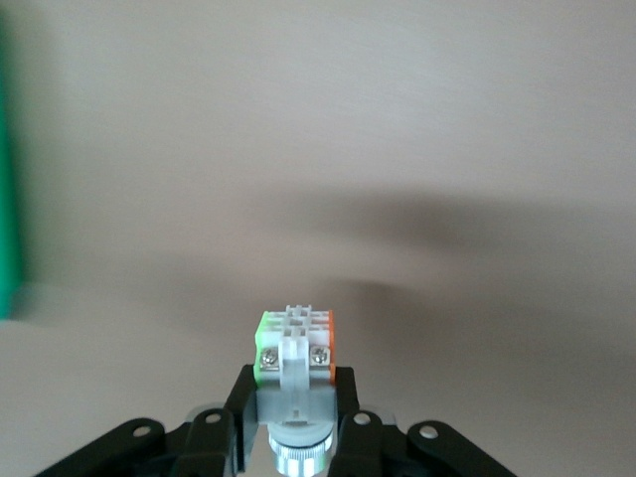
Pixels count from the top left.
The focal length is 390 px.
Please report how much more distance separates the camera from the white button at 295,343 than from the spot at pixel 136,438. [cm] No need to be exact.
4
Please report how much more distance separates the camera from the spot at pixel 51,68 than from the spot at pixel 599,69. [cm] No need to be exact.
7
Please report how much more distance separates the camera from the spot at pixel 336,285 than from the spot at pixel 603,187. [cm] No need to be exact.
5
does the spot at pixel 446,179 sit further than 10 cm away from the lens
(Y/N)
Y.
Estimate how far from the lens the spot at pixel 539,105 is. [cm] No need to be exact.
21
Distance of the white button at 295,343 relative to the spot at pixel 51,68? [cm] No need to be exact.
27
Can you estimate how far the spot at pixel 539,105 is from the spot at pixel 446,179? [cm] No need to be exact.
6
